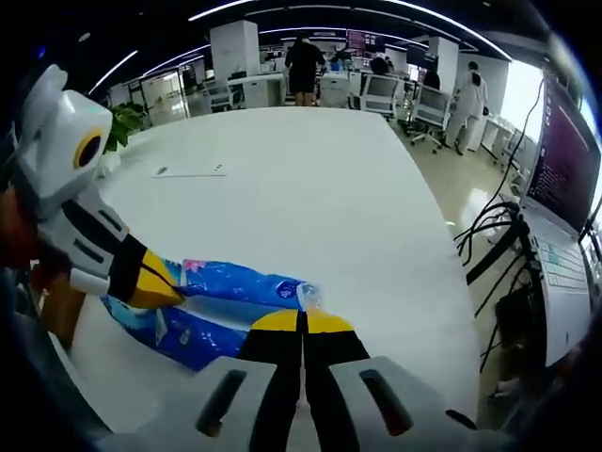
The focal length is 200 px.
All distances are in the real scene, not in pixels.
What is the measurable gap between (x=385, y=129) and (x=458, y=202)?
1559mm

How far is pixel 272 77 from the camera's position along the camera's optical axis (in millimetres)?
2463

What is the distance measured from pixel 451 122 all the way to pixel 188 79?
670.6cm

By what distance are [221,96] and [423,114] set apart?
308.5 cm

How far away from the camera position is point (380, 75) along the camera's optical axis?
64.68 inches

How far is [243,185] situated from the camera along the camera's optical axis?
38.0 cm

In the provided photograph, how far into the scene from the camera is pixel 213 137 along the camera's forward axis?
1.944 ft

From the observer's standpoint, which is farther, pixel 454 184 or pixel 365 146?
pixel 454 184

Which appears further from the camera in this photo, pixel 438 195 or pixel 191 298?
pixel 438 195

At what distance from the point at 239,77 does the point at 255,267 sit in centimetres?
556.6

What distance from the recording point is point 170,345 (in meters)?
0.103

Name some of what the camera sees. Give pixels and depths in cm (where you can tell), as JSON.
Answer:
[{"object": "laptop", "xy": [564, 169]}, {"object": "potted plant", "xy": [120, 126]}, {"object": "broad white table", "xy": [310, 179], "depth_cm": 38.3}]

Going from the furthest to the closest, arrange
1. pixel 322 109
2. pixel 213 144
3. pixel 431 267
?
pixel 322 109 > pixel 213 144 > pixel 431 267

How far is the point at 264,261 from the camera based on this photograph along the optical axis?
256mm

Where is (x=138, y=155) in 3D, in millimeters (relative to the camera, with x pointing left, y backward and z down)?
(711, -608, -290)

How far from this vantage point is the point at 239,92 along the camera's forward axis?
8.808 ft

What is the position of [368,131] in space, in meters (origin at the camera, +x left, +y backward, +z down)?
(-0.220, -0.581, -0.301)

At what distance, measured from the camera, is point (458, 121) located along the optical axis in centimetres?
192.6
